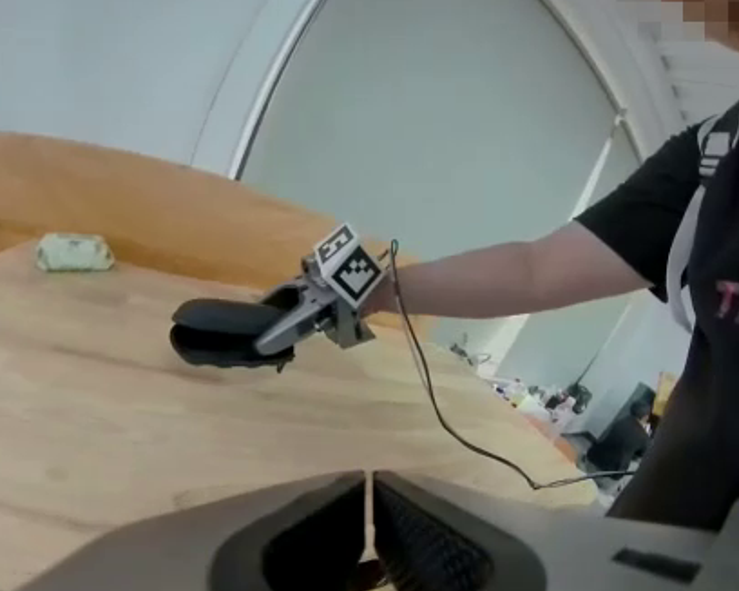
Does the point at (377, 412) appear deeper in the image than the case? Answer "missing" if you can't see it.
yes
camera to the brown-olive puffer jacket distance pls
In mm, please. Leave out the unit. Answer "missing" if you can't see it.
missing
